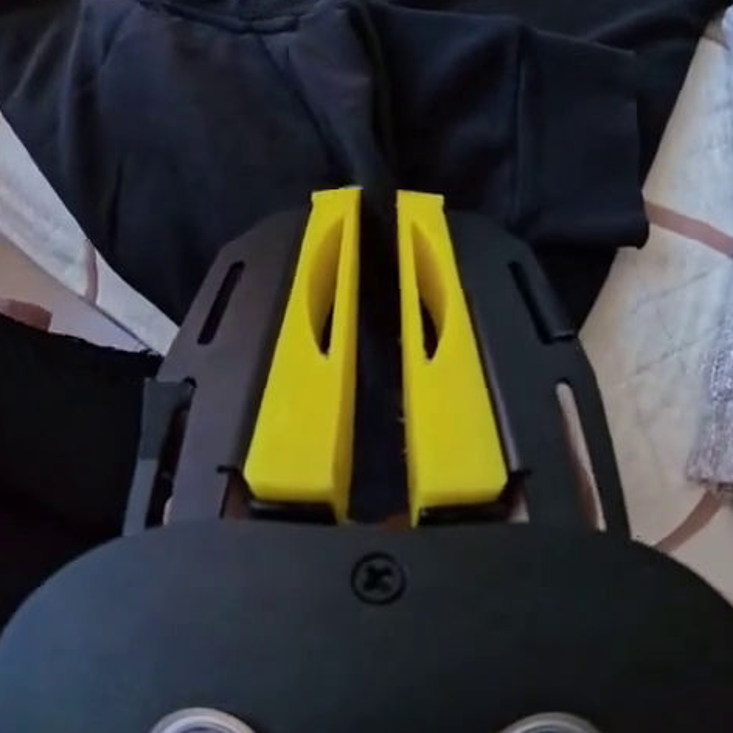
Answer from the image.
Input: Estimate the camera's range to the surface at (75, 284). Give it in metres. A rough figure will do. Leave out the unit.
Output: 0.32
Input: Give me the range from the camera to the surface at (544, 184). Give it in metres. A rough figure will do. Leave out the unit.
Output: 0.20
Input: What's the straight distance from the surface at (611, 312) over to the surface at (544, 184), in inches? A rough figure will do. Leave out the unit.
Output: 3
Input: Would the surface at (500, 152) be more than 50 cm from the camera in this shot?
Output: no
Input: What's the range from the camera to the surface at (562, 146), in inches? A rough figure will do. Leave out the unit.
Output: 8
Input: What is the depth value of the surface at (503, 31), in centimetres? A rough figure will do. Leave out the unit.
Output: 19
